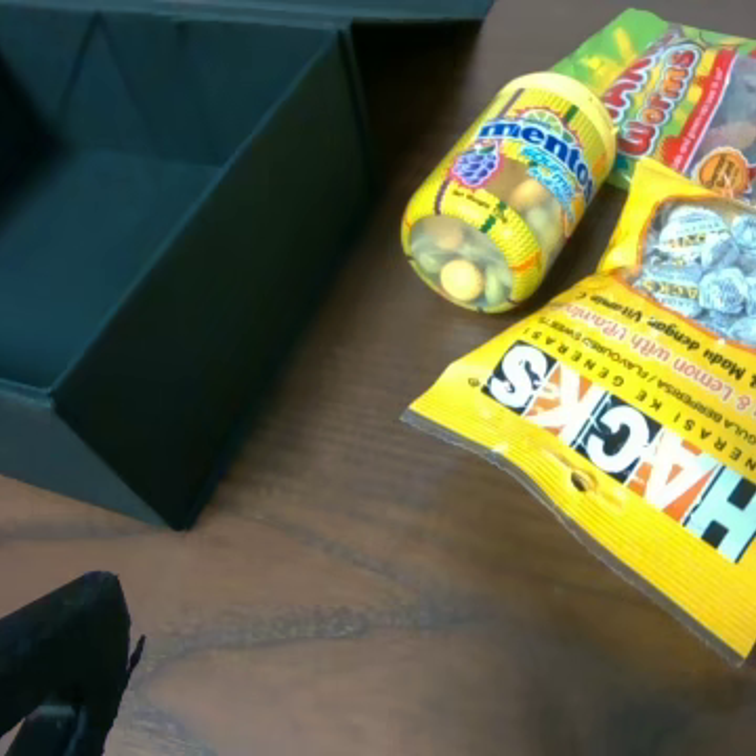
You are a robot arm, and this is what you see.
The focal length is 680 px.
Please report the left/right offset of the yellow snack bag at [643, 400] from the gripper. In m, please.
Looks like 0.056 m right.
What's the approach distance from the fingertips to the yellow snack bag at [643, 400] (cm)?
Still 10.4 cm.
